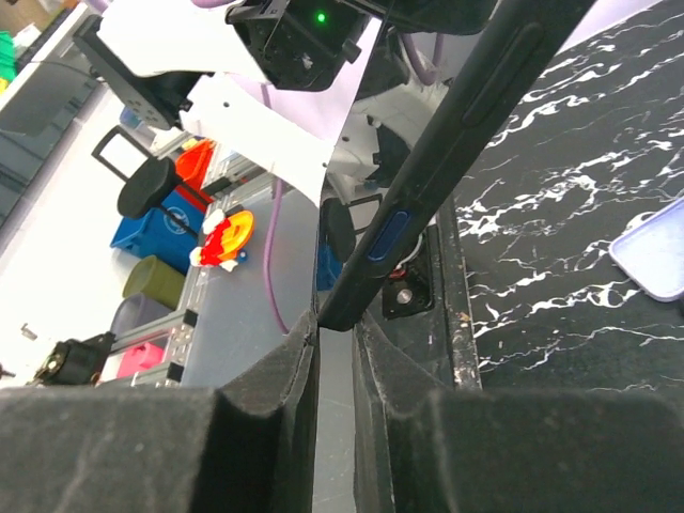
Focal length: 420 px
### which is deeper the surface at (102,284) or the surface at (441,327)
The surface at (102,284)

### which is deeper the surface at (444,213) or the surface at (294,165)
The surface at (444,213)

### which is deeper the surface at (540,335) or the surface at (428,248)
The surface at (428,248)

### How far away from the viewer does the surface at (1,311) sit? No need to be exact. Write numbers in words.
One hundred eighty-six centimetres

